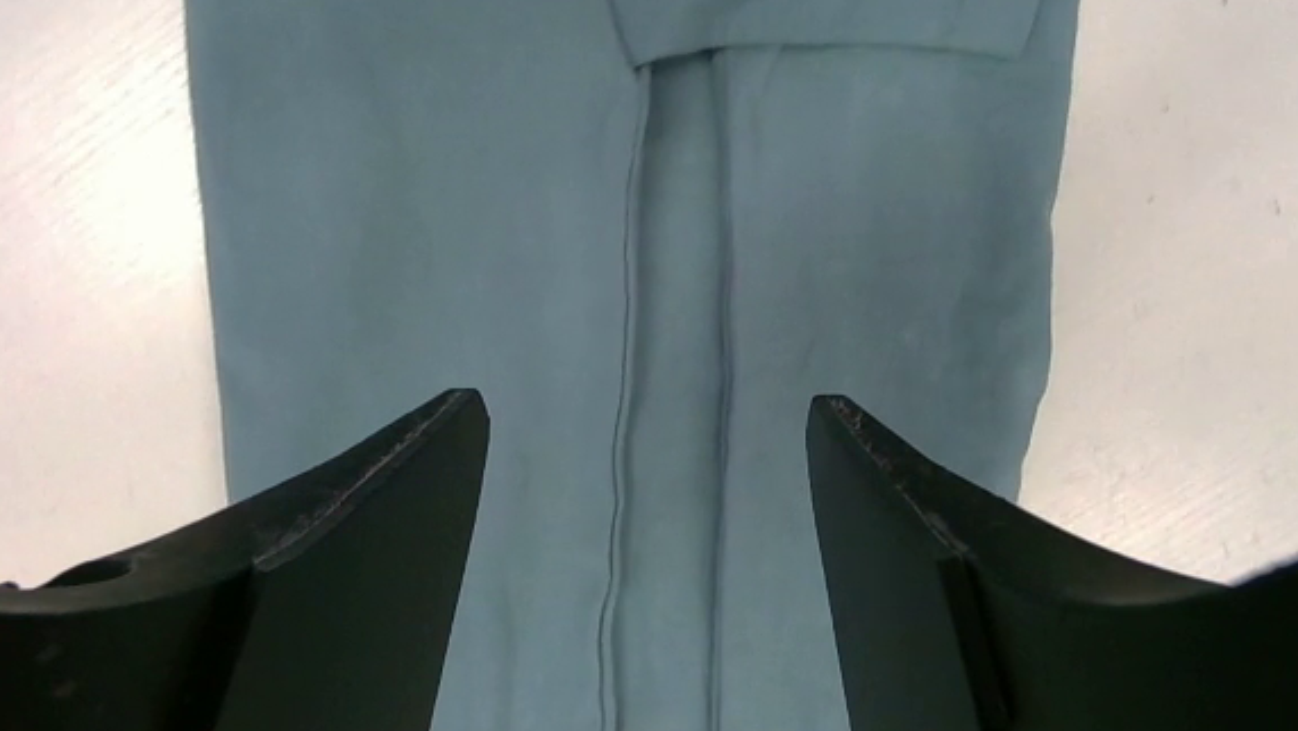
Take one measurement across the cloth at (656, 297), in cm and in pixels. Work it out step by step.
Real size ≈ 25.3 cm
Endpoints: (212, 297), (1047, 297)
Size in the image = 1047 - 212 = 835 px
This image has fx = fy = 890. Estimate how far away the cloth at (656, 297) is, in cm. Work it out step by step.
Distance = focal length × real size / size in the image = 890 × 25.3 / 835 = 27.0 cm
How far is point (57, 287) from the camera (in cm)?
25.9
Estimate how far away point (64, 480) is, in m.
0.272
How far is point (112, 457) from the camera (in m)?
0.272
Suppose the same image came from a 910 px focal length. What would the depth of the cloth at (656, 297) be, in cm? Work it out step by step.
Distance = focal length × real size / size in the image = 910 × 25.3 / 835 = 27.6 cm
